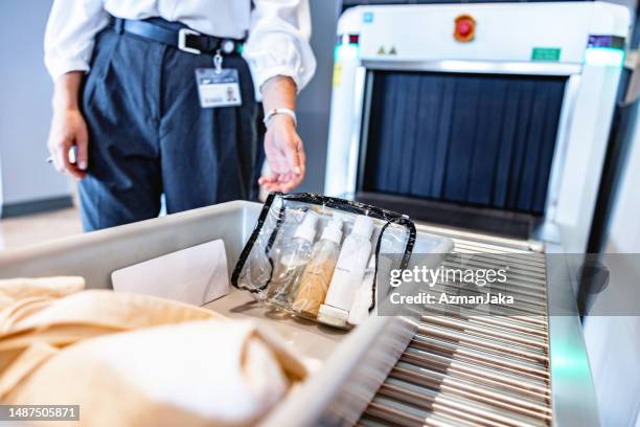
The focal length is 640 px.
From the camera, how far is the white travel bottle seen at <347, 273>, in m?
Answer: Around 0.797 m.
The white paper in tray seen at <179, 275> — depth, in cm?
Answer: 81.9 cm.
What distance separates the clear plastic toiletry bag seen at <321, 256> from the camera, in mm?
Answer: Around 821 mm.
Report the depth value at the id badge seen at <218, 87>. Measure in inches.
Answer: I'd say 46.6 in.
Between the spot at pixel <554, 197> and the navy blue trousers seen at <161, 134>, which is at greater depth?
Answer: The farther one is the spot at pixel <554, 197>.
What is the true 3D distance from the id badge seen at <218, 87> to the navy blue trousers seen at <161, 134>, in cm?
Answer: Roughly 13.4 cm in a straight line.
